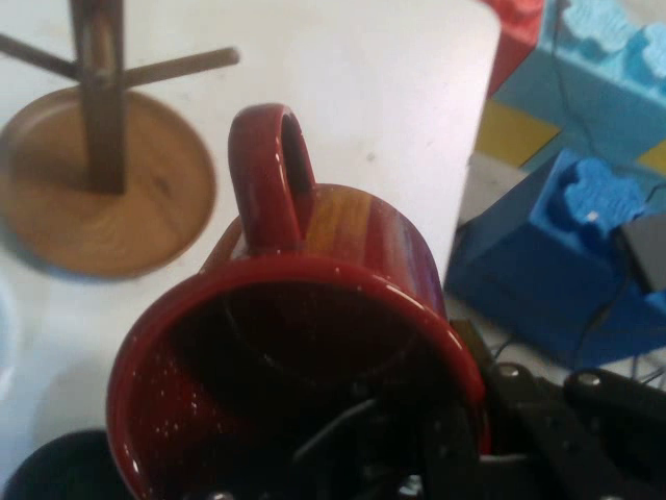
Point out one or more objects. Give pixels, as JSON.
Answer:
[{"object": "red mug", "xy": [311, 353]}]

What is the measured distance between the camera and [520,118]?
45.32 inches

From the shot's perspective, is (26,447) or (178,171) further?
(178,171)

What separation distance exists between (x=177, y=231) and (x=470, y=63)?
33.4 centimetres

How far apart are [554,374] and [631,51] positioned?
0.550 m

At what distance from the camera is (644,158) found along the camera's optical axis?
44.67 inches

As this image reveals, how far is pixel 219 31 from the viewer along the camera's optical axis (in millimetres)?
533

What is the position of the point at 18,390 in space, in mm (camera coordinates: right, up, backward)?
(-194, -87, -390)

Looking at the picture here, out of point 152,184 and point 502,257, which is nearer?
point 152,184

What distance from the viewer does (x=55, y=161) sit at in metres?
0.441

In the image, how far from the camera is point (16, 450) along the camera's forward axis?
1.243 ft

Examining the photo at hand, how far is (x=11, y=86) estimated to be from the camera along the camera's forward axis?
46.5 centimetres

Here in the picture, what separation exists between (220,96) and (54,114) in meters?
0.125

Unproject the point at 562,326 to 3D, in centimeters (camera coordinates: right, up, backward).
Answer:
(36.5, -12.4, -101.3)

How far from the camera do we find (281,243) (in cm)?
13.5

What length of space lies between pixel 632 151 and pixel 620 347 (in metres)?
0.377

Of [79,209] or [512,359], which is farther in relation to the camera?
[512,359]

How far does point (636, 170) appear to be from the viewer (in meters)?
1.168
